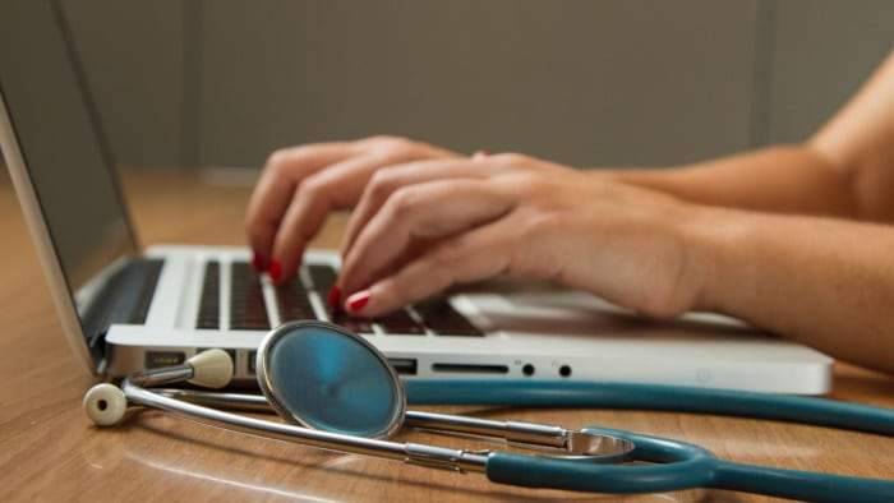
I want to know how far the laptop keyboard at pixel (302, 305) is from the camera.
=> It's roughly 690 mm from the lens.
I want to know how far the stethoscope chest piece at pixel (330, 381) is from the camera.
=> It's roughly 514 mm from the lens.
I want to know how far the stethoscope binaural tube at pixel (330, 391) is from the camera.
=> It's roughly 511 mm from the lens.
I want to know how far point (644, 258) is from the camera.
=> It's roughly 658 mm from the lens.
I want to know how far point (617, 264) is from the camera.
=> It's roughly 657 mm from the lens.
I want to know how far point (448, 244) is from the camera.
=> It's roughly 665 mm from the lens.
